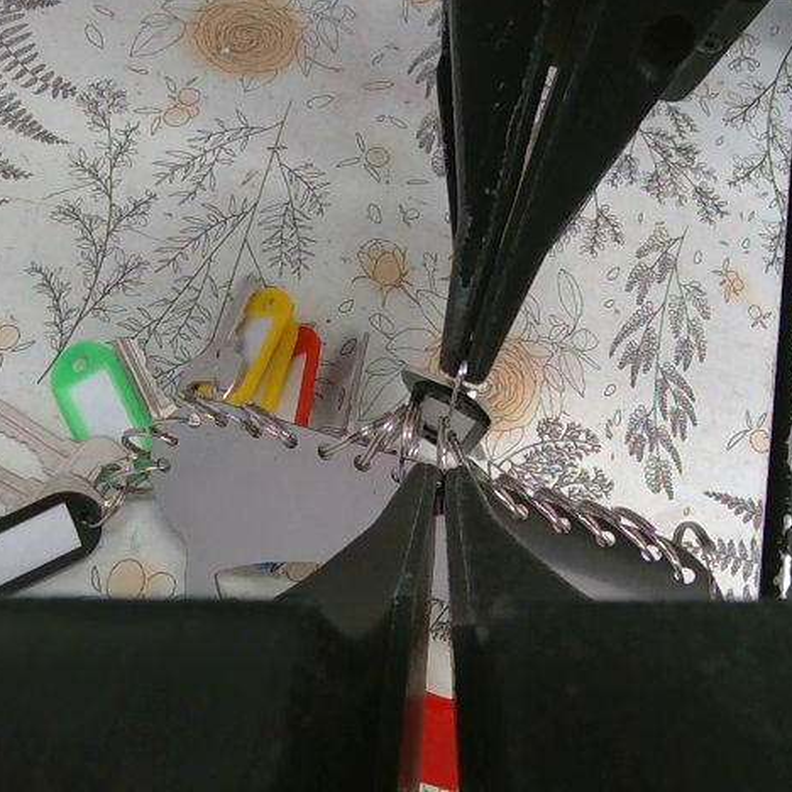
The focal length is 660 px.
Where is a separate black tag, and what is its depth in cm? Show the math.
Position in the image: (46, 537)
Edge pixels: (1, 519), (31, 583)
Span in the image = sqrt((31 - 1)^2 + (583 - 519)^2) = 71 px
True span: about 2.1 cm
Depth = focal length * true span / span in the image = 660 * 2.1 / 71 = 19.5 cm
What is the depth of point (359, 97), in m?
0.260
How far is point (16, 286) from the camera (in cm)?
21.7
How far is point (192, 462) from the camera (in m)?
0.171
